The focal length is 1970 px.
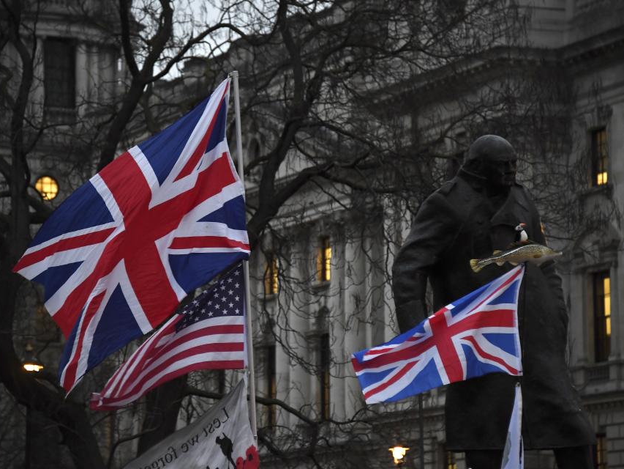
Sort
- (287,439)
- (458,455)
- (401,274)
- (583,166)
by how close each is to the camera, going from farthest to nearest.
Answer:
(458,455) → (583,166) → (287,439) → (401,274)

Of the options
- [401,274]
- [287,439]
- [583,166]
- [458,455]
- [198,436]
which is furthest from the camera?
[458,455]

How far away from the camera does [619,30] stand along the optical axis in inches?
2161

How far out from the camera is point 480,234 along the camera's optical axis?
10.8m

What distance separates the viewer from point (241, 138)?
14.7m

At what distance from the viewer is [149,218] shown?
48.9 feet

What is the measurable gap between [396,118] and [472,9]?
236 cm

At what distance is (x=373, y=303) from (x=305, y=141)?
3458mm

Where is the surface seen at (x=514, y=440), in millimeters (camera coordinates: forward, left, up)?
(10128, -1044, -1061)

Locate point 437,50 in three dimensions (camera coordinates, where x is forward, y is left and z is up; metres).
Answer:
(29.19, -1.86, 2.73)

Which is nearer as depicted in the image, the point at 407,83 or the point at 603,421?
the point at 407,83

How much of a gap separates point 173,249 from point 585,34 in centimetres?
4336

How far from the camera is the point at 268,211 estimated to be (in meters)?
29.1

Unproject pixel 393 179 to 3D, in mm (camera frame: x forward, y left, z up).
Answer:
(28910, -1194, 801)

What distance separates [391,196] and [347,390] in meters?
40.2

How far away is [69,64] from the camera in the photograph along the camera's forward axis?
211ft

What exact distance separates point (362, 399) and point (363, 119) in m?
9.60

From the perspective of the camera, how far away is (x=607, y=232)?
55586 mm

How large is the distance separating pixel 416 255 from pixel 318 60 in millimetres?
19147

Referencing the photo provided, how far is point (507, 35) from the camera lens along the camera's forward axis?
31.0 m

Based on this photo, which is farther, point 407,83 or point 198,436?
point 407,83

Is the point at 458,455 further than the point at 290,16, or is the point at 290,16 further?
the point at 458,455

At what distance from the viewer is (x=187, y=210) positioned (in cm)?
1488
